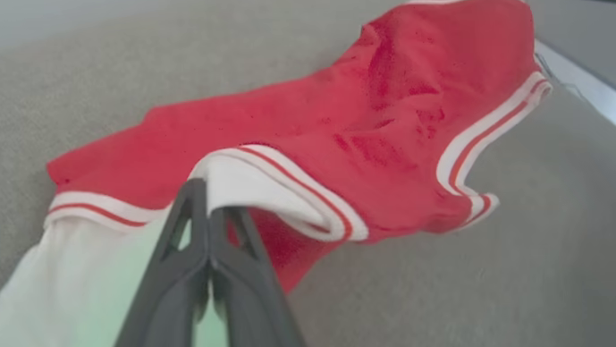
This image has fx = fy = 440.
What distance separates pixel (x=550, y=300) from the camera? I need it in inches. Its depth is about 12.8 in.
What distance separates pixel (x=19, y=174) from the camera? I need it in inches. Its depth is about 8.6 in.
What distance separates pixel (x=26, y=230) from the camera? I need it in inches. Its depth is about 7.9 in.
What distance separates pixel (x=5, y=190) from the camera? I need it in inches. Its depth is about 8.2 in.
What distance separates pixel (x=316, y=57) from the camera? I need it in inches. Its depth is about 15.5 in.
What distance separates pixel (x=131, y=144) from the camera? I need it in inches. Its depth is about 9.1 in.
